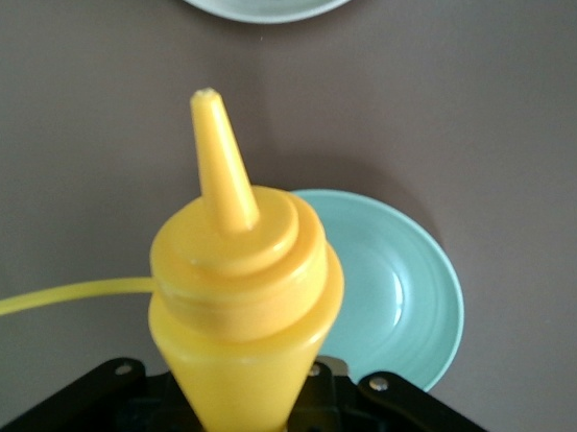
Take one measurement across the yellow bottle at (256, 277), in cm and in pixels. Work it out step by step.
Actual size: about 4.3 cm
Edges: (151, 249), (340, 300)
Size in pixels = sqrt((340 - 151)^2 + (300 - 249)^2) = 196 px
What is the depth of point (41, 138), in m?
0.304
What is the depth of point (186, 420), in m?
0.090
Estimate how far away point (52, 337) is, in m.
0.370
